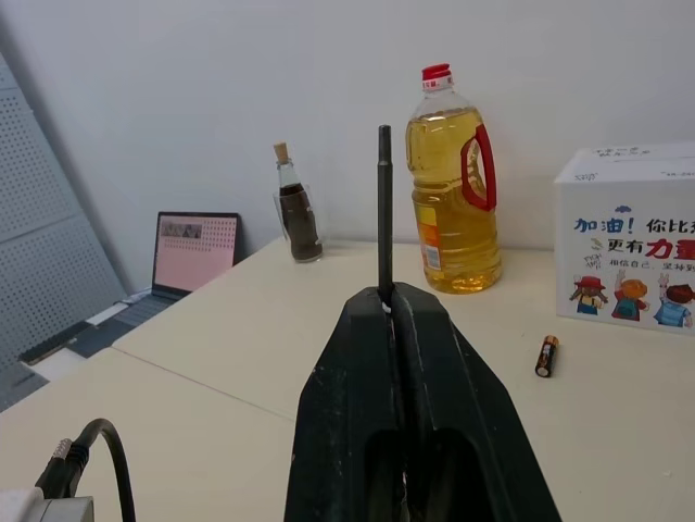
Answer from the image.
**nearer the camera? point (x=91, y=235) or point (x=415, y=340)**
Point (x=415, y=340) sits closer.

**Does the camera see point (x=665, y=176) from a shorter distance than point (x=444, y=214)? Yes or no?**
yes

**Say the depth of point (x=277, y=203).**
Around 72.5 cm.

